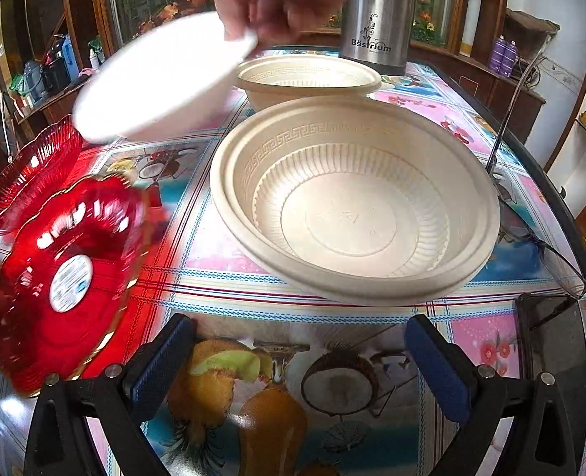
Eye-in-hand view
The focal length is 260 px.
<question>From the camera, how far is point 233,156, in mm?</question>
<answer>122 millimetres.</answer>
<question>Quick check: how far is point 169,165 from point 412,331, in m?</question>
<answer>0.208 metres.</answer>
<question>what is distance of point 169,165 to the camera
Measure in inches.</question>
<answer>7.5 inches.</answer>
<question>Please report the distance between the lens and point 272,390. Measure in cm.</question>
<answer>9.5 centimetres.</answer>
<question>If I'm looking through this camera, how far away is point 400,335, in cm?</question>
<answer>10.8 centimetres.</answer>
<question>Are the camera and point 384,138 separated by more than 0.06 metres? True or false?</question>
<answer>True.</answer>
